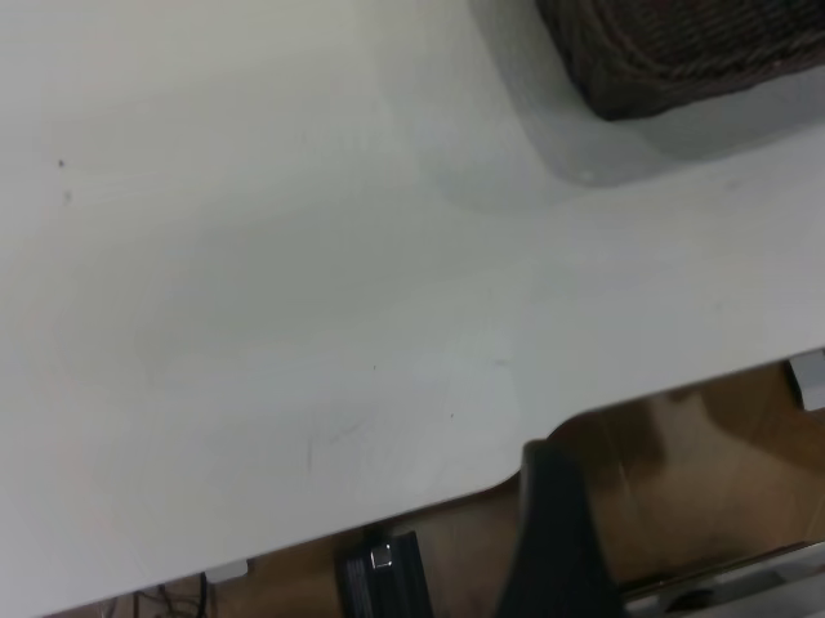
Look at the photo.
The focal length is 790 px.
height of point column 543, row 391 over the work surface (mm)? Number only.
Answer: 0
